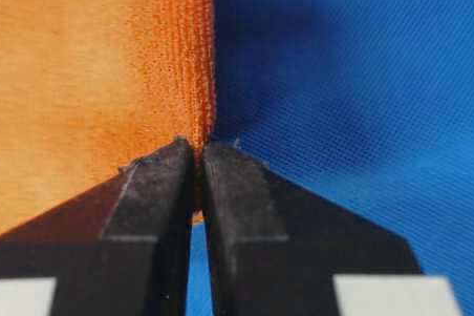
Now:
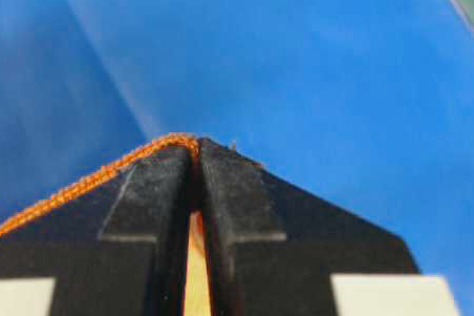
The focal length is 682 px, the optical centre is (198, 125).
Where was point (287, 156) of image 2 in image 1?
out of view
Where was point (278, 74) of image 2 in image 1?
out of view
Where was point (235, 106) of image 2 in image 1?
out of view
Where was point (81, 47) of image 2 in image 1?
out of view
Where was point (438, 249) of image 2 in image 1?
out of view
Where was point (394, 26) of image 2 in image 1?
out of view
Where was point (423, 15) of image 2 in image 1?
out of view
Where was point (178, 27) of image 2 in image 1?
out of view
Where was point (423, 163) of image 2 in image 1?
out of view
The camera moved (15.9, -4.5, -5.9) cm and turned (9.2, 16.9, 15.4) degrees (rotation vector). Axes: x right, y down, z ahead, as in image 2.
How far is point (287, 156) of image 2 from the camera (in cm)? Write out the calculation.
Same point in image 1: out of view, so can't triangulate
Depth ≈ 32.2 cm
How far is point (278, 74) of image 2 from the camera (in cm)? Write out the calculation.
Same point in image 1: out of view, so can't triangulate
Depth ≈ 33.2 cm
